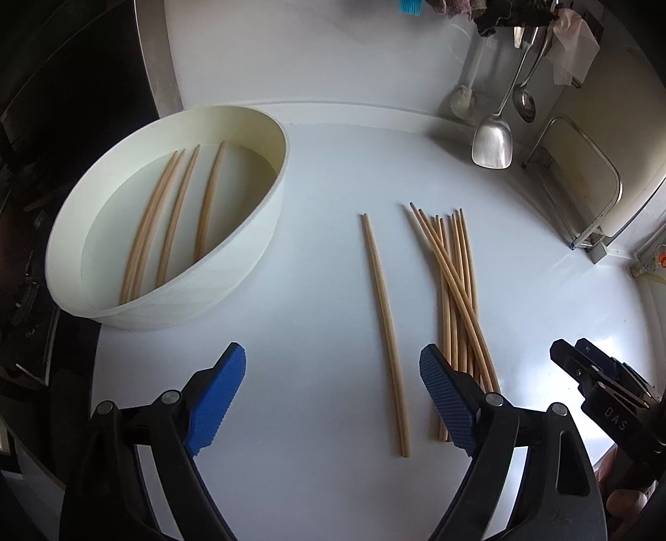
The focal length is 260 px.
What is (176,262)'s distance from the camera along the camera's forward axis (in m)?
0.196

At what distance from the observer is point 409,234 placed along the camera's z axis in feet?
0.862

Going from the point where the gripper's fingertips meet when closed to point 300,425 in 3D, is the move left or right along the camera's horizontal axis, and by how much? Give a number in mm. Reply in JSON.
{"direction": "left", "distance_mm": 23}

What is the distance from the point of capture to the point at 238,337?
0.197 meters

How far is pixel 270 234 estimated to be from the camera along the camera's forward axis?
0.215 meters

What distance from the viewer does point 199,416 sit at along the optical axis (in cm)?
6.5

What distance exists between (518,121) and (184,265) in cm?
58.7

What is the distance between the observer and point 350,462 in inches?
6.14

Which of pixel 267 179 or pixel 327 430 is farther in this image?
pixel 267 179

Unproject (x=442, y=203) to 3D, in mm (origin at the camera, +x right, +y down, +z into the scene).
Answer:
(141, -93, 293)

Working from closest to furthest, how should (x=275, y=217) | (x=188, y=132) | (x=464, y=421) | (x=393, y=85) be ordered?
(x=464, y=421)
(x=275, y=217)
(x=188, y=132)
(x=393, y=85)

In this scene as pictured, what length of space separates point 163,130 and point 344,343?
0.350 metres

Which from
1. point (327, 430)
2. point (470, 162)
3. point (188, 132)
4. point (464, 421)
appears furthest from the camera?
point (470, 162)

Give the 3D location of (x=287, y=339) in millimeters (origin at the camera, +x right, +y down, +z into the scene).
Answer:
(-36, 51, 200)

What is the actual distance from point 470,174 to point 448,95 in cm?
15.1

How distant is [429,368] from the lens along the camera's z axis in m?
0.102

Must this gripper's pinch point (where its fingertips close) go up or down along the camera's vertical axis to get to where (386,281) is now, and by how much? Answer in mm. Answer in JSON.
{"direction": "up", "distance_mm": 30}

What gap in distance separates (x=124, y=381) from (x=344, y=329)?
214 mm

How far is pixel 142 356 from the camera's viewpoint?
178mm

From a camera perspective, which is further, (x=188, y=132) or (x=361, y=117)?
(x=361, y=117)

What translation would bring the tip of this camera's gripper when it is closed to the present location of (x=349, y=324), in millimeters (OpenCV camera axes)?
(15, 5, 80)

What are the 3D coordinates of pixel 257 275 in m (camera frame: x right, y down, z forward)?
(-0.067, -0.001, 0.226)

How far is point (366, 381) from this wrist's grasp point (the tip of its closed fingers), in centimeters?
8.0

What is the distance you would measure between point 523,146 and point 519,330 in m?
0.414

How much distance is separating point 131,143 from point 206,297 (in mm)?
269

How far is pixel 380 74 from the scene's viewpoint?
0.299 meters
